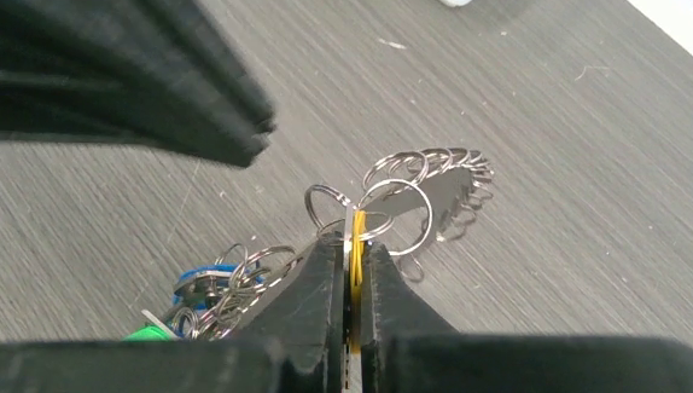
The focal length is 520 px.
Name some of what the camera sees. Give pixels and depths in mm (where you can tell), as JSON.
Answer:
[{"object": "green tag", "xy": [147, 334]}, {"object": "blue tag", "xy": [184, 287]}, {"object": "yellow tag", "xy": [354, 254], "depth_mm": 128}]

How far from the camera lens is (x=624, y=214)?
40.6 cm

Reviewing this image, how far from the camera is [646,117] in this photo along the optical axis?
479mm

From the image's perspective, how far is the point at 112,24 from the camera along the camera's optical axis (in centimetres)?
9.4

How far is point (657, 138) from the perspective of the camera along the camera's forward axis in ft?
1.534

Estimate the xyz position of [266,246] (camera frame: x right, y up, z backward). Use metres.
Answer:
(-0.047, -0.029, -0.313)

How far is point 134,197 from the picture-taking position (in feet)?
1.004

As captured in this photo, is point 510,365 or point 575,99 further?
point 575,99

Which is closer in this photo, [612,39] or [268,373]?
[268,373]

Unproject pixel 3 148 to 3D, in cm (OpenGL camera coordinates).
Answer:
(-19.4, 2.7, -30.0)

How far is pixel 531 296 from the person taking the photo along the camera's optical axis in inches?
13.55

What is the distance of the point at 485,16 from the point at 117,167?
0.357 metres

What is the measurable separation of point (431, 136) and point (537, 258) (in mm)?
117

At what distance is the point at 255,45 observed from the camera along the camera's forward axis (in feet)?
1.288

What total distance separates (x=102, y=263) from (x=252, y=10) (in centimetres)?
22.9

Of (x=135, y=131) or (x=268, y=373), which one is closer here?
(x=268, y=373)

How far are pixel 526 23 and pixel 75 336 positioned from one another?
1.510 feet

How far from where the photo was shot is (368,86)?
40.2cm
